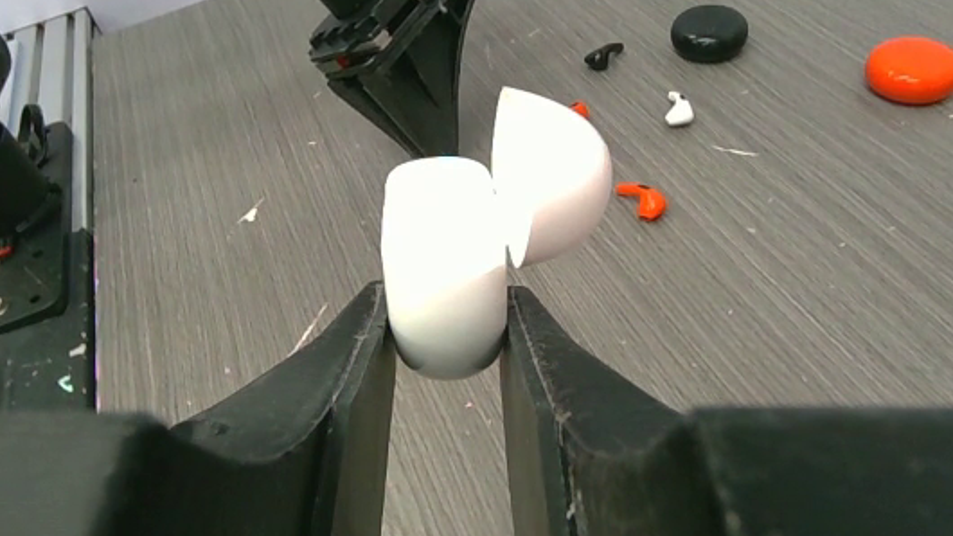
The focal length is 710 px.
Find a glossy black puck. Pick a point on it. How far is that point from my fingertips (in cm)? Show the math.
Where the fingertips would meet: pixel (447, 299), depth: about 14.9 cm
Glossy black puck: pixel (709, 35), depth: about 45.5 cm
Ahead = object depth - fingertip depth = 45.5 - 14.9 = 30.6 cm
Right of the fingertips: about 16.5 cm
Down from the fingertips: about -13.4 cm
Total distance = sqrt(ahead^2 + right^2 + down^2) = sqrt(30.6^2 + 16.5^2 + (-13.4)^2) = 37.3 cm
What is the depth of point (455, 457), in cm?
30.5
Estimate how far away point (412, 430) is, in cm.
31.8
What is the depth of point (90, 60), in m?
0.618
